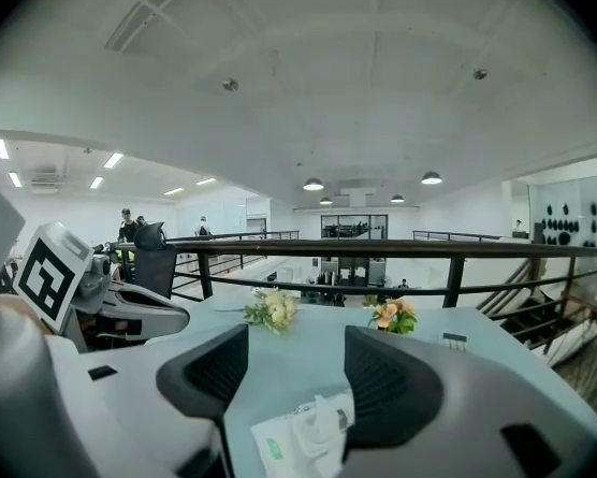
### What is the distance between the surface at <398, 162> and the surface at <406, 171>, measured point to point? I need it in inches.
22.8

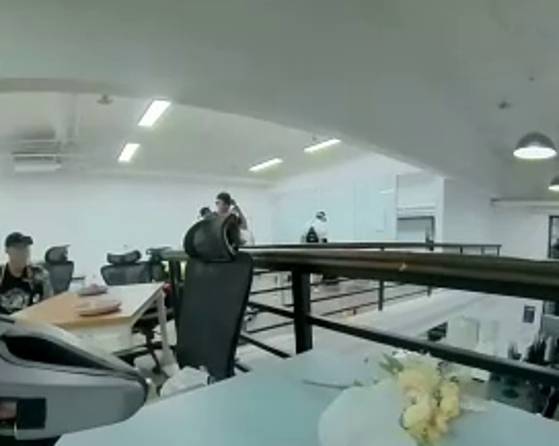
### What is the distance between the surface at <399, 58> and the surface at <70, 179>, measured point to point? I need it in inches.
213.5

